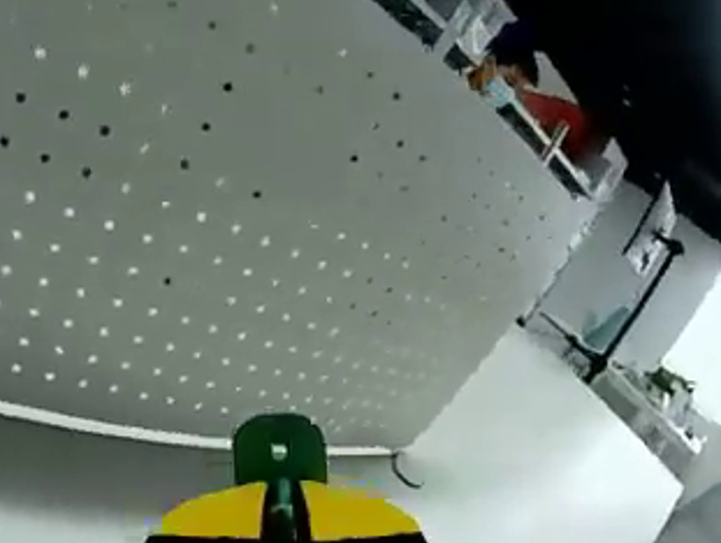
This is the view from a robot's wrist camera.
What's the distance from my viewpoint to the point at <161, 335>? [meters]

0.325 meters

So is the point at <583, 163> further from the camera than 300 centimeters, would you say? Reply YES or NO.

YES

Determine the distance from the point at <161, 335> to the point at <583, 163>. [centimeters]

473.2 centimeters

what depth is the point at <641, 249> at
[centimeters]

191.4 centimeters

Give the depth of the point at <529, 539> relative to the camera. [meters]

0.590 meters

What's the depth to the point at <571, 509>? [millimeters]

748 millimeters

